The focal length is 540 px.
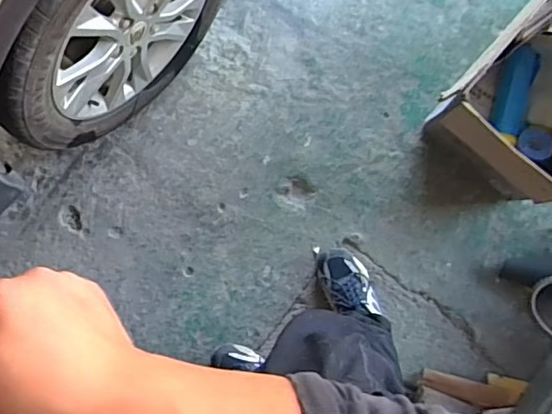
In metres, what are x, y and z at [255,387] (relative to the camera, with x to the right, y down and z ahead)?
(-0.012, 0.101, 0.309)

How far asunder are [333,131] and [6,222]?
87.3cm

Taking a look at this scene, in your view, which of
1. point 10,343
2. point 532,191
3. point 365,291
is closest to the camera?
point 10,343

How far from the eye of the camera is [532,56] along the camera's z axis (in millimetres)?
1145

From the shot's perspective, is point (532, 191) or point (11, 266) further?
point (11, 266)

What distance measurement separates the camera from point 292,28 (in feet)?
4.426

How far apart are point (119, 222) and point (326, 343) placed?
0.776 metres

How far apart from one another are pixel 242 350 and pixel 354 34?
825 mm

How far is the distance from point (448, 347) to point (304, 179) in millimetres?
514

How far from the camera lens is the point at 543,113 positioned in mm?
1120

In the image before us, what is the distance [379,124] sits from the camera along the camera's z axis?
4.359 ft

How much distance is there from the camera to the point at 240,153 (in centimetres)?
134.9

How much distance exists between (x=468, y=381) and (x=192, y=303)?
2.168 feet

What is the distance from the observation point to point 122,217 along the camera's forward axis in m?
1.357

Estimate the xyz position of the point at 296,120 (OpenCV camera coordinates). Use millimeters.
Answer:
(49, -219, 1348)

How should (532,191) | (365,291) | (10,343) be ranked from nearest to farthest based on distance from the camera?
(10,343), (532,191), (365,291)

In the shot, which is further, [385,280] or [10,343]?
[385,280]

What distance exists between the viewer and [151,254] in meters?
1.354

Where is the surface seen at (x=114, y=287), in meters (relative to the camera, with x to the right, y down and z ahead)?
(-0.408, 0.203, 1.345)

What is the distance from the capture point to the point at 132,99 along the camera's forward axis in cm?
125.0

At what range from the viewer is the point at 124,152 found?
1358 millimetres

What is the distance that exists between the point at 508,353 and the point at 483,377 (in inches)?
3.56

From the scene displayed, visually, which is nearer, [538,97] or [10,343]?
[10,343]
